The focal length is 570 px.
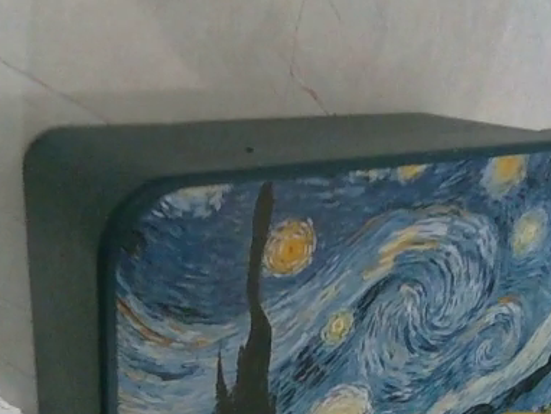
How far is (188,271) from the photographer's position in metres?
0.104

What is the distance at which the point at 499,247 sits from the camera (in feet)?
0.531

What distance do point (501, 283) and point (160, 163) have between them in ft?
0.356

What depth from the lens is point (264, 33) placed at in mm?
188

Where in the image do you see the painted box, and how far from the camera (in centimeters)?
[354,358], 13.9 centimeters

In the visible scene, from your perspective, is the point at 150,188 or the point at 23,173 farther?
the point at 23,173

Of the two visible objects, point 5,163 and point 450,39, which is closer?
point 5,163

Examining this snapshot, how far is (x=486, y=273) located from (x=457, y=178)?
0.112 feet

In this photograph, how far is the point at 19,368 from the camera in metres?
0.166

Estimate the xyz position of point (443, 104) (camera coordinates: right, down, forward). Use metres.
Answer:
(0.069, -0.043, 0.249)

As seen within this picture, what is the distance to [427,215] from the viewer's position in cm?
14.0

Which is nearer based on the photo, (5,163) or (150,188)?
(150,188)

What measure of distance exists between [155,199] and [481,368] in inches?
4.86

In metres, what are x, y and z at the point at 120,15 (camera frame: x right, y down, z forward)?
(-0.044, -0.054, 0.158)

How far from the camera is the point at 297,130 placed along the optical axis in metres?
0.169

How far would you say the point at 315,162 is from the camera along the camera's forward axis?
11.7cm

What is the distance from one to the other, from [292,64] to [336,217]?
0.091m

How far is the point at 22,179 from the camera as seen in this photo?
0.152m
